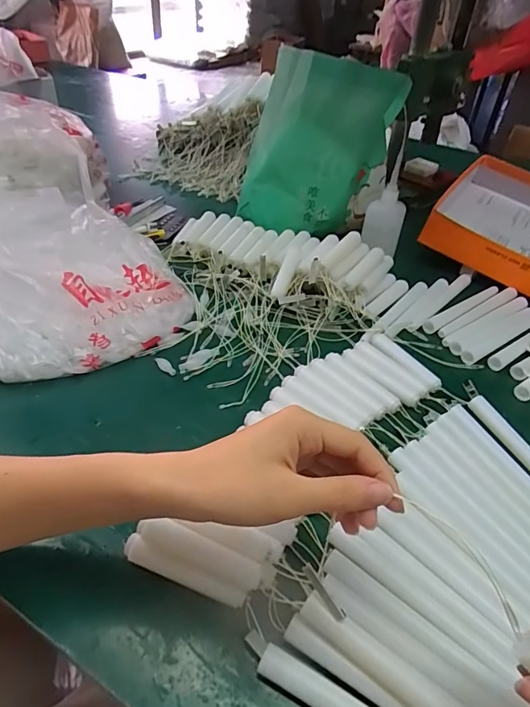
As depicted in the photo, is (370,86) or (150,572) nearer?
(150,572)

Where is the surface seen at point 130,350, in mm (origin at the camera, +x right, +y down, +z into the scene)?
(-144, -3, 490)

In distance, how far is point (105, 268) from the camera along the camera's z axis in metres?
0.519

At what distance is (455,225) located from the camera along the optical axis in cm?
60.5

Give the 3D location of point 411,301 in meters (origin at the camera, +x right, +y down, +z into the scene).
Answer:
(0.183, -0.065, 0.570)

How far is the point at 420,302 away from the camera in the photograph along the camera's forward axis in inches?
22.34

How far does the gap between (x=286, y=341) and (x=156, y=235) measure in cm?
29.8

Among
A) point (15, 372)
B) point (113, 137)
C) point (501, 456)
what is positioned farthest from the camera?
point (113, 137)

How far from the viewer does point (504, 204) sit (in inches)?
29.58

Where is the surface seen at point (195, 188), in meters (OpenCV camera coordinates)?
(-0.127, -0.300, 0.831)

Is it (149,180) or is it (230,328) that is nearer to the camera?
(230,328)

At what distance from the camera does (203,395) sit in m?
0.461

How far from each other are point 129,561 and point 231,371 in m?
0.213

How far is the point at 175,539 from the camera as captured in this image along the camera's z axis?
1.019 ft

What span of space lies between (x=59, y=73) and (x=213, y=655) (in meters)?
1.682

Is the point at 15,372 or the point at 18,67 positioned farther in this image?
the point at 18,67

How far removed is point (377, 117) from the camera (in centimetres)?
54.5

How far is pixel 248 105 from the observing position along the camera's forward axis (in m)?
0.830

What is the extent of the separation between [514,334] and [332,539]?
1.146 feet

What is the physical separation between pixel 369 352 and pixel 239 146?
1.801 ft

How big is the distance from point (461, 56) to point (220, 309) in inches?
20.40

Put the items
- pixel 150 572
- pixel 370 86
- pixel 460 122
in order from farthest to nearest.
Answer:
pixel 460 122 → pixel 370 86 → pixel 150 572

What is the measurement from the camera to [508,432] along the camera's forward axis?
418mm
